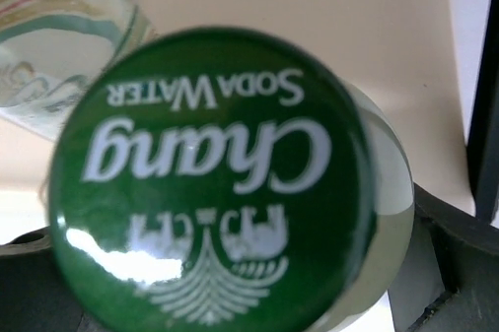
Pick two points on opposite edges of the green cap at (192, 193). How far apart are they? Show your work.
Physical span ≈ 5.4 cm
Edge pixels: (48, 197), (375, 189)
Span in the image = √((375 - 48)² + (197 - 189)²) = 327 px
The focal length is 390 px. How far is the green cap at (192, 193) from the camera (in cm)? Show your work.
Distance = focal length × physical span / span in the image = 390 × 5.4 / 327 = 6.4 cm
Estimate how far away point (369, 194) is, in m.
0.065
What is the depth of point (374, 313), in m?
0.198
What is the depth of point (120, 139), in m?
0.062
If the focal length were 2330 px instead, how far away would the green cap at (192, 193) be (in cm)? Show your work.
Distance = focal length × physical span / span in the image = 2330 × 5.4 / 327 = 38.5 cm
